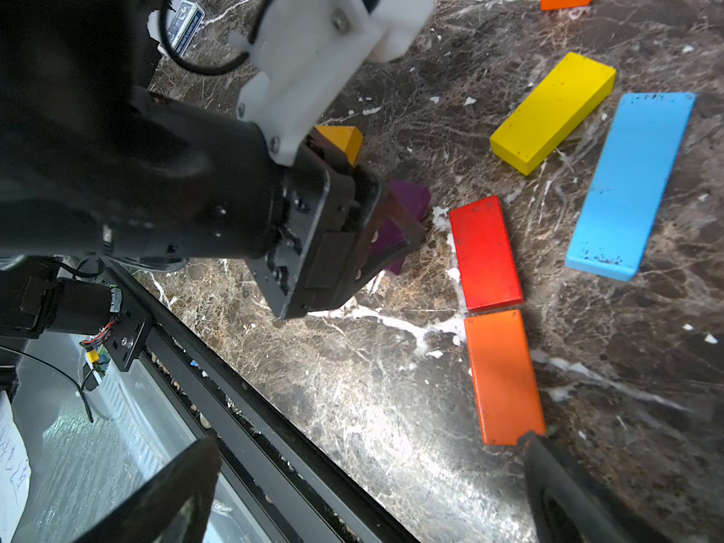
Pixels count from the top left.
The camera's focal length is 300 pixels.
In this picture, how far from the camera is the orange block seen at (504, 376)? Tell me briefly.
That's 6.0 inches.

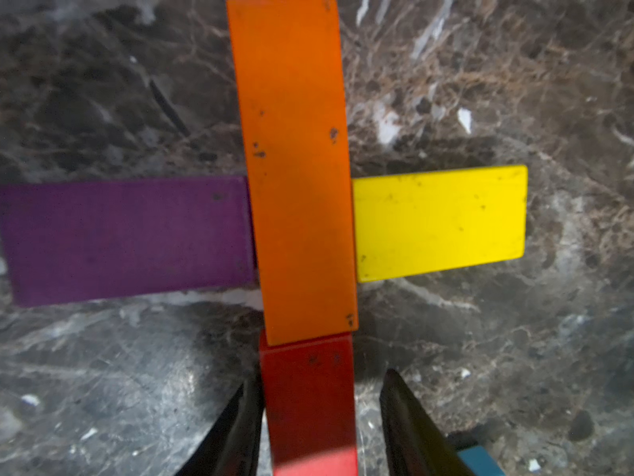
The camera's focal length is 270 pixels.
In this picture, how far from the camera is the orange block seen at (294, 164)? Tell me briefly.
That's 2.9 inches.

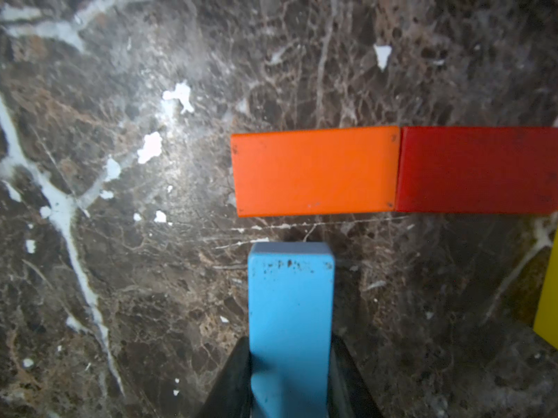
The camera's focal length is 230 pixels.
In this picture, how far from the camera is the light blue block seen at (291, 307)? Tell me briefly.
That's 3.1 inches.

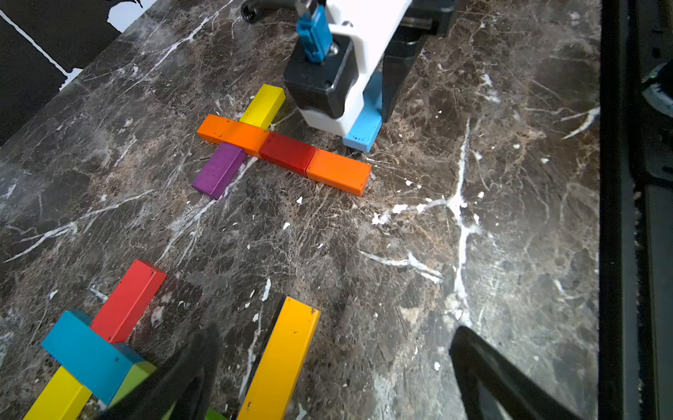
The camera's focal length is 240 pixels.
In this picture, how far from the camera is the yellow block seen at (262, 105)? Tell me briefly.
That's 11.2 inches.

